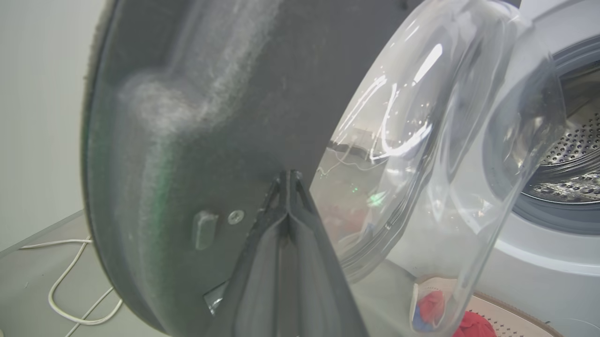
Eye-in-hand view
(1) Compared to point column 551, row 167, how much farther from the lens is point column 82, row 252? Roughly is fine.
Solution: Depth difference is 24 cm.
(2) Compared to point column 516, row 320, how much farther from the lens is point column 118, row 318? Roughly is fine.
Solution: Depth difference is 7 cm.
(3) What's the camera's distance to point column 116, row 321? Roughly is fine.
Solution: Maybe 50 cm.
